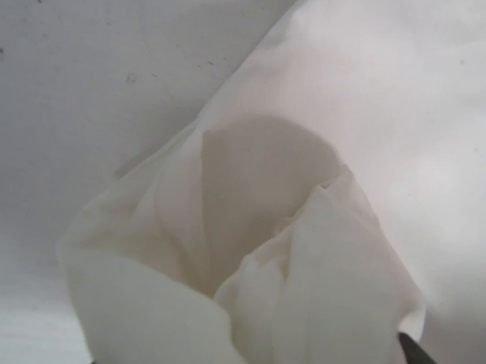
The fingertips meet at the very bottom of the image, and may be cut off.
(1) Relative to my fingertips, how far to the side is the white cloth near (383, 79), in meters? Leave out the unit. Positive means right.
Solution: 0.049
(2) how far ahead of the gripper tips is the white cloth near (383, 79) along its axis
(in meters) Leave out the unit.
Solution: 0.070
(3) up or down in the cam view to aim at the white cloth near (383, 79)
Solution: up
